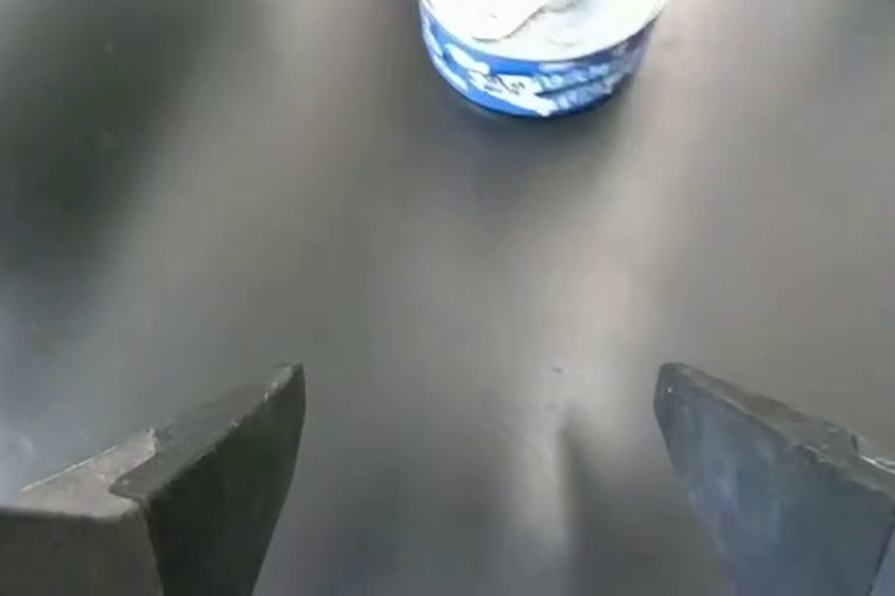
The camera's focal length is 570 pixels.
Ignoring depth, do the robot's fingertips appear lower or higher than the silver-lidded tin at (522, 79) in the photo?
Lower.
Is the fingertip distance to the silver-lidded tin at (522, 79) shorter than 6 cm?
No.
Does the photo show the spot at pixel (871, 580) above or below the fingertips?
Below.
